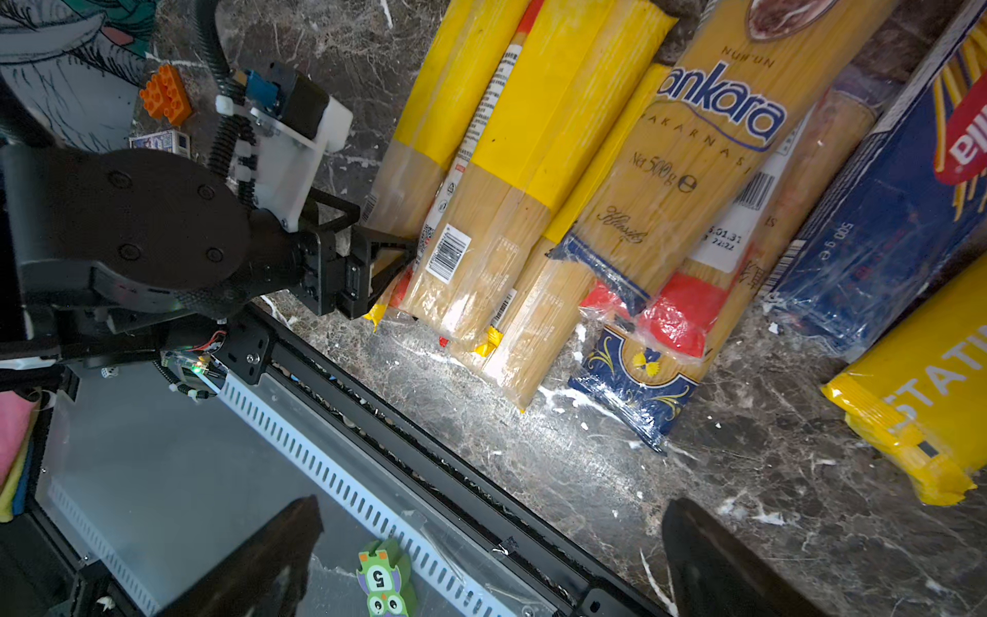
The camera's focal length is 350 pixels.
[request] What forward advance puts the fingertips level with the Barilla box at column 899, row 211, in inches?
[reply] 5.4
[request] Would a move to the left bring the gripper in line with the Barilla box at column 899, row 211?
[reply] no
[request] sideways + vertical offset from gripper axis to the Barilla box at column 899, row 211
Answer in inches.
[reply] right: 9.3, up: 2.0
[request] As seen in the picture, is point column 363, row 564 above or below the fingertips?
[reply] below
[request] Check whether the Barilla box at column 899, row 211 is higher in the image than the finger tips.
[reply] yes
